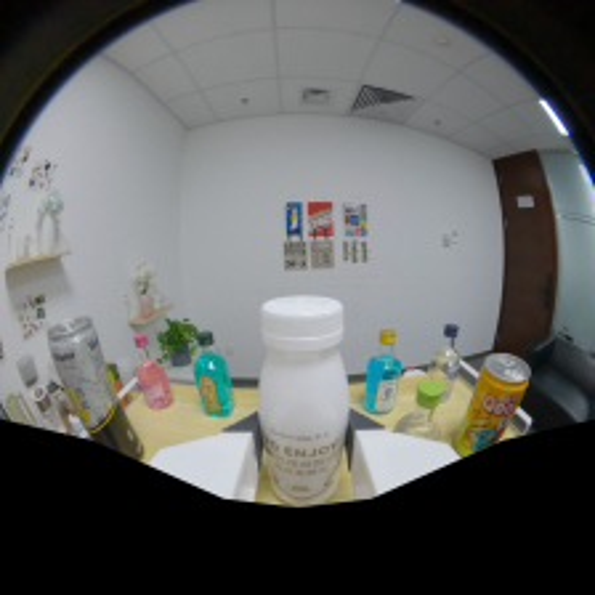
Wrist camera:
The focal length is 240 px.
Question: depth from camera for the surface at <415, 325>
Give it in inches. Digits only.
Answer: 81.8

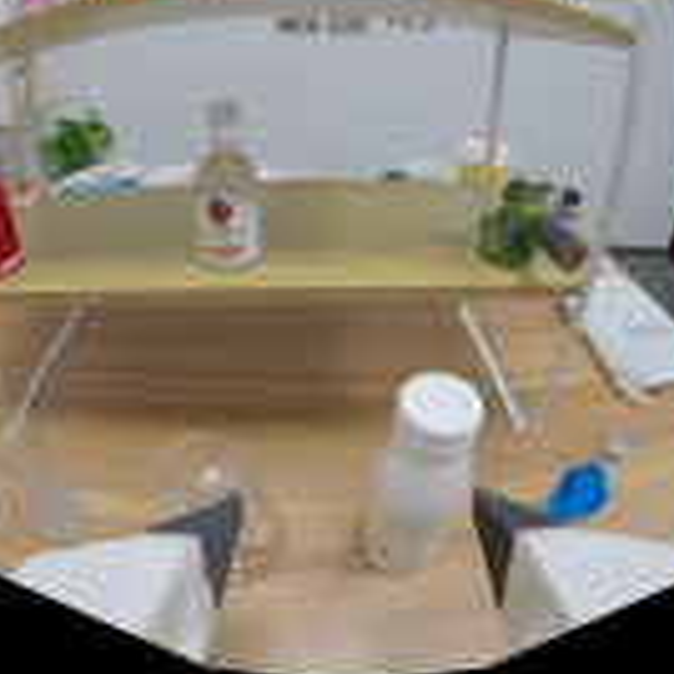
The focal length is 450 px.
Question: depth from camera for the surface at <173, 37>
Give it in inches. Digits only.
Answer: 61.0

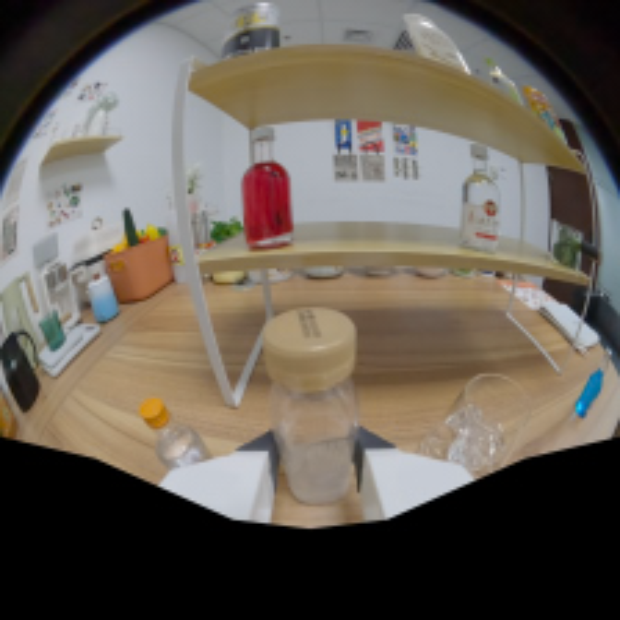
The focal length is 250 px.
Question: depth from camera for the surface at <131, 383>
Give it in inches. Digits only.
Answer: 10.3

